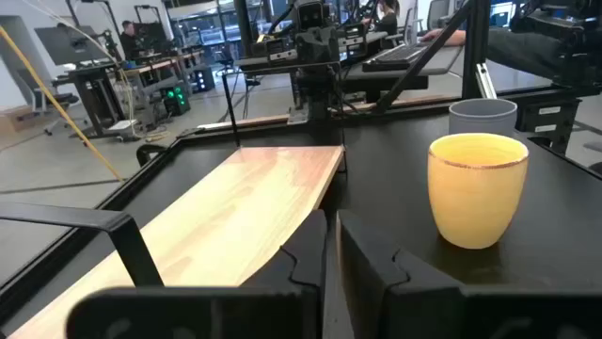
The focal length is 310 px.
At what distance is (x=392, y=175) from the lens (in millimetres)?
501

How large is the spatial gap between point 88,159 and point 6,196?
2.824ft

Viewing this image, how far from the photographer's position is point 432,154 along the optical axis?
30.7cm

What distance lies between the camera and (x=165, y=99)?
4.914 meters

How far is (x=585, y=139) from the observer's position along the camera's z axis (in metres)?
2.492

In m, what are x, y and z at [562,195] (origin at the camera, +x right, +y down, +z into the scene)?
(0.331, 0.029, 0.384)

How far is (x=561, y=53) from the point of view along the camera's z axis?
0.728m

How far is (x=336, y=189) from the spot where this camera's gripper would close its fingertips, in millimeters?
376

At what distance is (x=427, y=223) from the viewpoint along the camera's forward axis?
0.379m

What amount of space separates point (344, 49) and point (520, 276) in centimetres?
45.6

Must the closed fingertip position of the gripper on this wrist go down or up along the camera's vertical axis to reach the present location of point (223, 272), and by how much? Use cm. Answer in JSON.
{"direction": "down", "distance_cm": 7.5}

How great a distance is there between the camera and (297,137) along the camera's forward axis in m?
0.726

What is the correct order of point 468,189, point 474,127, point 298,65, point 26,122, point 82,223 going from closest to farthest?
point 82,223
point 468,189
point 474,127
point 298,65
point 26,122

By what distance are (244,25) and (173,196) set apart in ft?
3.103

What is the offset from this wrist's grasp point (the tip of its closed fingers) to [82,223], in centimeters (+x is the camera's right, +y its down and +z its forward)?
(-9.7, 0.1, 0.8)

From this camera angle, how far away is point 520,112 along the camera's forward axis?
0.740 metres

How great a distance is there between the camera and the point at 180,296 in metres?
0.035

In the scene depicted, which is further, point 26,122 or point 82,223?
point 26,122

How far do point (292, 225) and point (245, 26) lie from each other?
113.3 centimetres

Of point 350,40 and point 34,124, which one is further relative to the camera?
point 34,124

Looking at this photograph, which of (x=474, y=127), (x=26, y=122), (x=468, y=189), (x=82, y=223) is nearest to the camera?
(x=82, y=223)

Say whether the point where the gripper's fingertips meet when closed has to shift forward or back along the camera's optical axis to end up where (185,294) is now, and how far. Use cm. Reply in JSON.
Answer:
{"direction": "back", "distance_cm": 7.5}

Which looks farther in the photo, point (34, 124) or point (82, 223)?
point (34, 124)

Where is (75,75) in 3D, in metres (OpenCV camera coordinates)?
(-2.928, -1.241, 3.866)

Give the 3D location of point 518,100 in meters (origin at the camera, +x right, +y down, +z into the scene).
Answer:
(0.522, -0.175, 0.731)

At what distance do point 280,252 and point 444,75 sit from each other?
1.037 m

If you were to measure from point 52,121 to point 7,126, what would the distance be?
57.1cm
